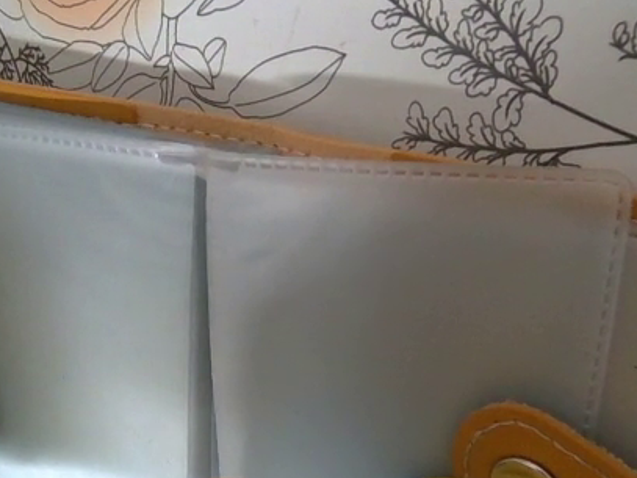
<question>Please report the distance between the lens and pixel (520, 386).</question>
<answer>7.8 cm</answer>
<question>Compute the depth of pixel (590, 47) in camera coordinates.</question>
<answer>7.3 cm</answer>
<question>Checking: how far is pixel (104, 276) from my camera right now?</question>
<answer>10.2 cm</answer>
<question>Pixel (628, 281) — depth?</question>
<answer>7.0 cm</answer>
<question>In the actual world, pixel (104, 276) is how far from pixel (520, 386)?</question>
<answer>6.8 cm</answer>
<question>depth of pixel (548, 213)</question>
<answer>7.2 cm</answer>
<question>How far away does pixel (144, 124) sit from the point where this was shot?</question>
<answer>10.1 cm</answer>
